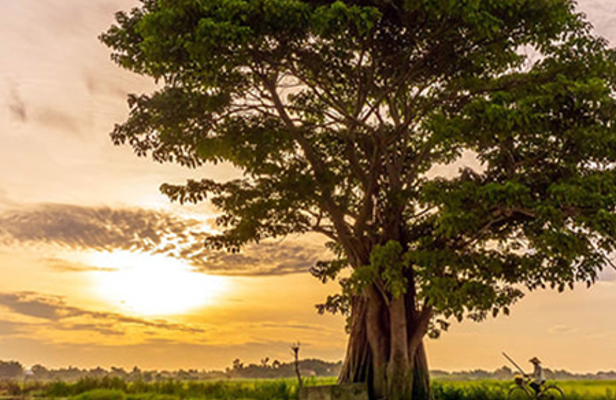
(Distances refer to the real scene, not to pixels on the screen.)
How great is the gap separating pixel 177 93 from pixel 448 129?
8.20 meters

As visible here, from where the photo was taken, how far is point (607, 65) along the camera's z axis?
1848 cm

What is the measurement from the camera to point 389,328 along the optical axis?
75.0 ft

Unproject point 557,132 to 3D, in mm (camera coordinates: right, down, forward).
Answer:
(6591, -1792, 18503)

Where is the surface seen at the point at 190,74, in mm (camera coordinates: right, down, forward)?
(-2982, -3200, 18037)

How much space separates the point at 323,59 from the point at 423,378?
1057cm

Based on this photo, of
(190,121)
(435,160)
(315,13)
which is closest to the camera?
(315,13)

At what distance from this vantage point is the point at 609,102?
692 inches

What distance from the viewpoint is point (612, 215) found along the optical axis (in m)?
15.3

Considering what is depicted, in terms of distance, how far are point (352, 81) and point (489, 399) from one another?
13.5 meters

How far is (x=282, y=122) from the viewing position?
22.5 meters

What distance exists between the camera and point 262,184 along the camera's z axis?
22876 mm

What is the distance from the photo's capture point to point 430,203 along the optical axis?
19196 mm

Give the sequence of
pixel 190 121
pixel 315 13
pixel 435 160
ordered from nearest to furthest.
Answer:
pixel 315 13
pixel 190 121
pixel 435 160

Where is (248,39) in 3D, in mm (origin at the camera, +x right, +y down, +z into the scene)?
(-1384, -3748, 16405)

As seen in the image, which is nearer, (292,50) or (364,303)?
(292,50)

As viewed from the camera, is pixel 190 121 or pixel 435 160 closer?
pixel 190 121

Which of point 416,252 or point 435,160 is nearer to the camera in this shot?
point 416,252

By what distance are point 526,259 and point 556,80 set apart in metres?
5.23

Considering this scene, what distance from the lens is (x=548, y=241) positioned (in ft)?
53.8

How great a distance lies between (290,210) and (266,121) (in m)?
3.06

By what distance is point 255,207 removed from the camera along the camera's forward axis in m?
22.7

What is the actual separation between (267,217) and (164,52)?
7331 mm
